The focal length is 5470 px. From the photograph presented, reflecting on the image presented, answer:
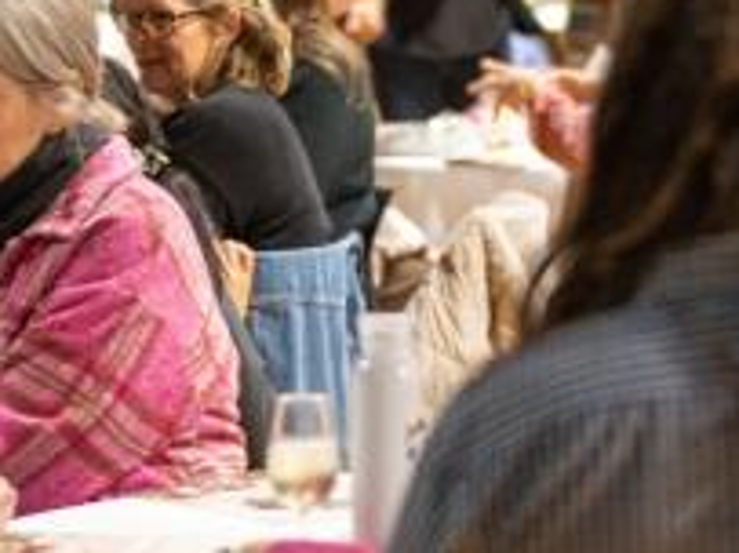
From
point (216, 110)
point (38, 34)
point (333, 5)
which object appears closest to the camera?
point (38, 34)

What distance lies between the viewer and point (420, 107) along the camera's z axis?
14.1 meters

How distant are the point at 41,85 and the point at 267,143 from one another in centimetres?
215

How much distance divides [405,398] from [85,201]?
3.92 feet

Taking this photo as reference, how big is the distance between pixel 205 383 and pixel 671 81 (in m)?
2.37

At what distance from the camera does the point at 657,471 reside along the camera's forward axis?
4046 mm

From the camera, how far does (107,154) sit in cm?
650

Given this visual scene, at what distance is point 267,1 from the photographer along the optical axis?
8813mm

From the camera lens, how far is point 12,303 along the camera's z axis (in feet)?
21.0

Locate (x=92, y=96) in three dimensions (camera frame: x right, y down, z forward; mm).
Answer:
(-334, -218, 6608)

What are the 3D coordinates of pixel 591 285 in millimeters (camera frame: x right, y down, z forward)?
(167, 7, 4129)

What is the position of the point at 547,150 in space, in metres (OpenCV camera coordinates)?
(0.31, -0.22, 9.49)

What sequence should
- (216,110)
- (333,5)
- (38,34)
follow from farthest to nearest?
1. (333,5)
2. (216,110)
3. (38,34)

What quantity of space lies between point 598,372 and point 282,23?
16.2ft

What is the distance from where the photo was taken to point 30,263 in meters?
6.39

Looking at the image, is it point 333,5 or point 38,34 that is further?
point 333,5

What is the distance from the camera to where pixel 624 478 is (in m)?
4.05

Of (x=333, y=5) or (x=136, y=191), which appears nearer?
(x=136, y=191)

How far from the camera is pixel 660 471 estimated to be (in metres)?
4.05

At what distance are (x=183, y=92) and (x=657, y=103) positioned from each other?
4.60m

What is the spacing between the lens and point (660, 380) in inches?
159

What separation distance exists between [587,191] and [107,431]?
2193mm
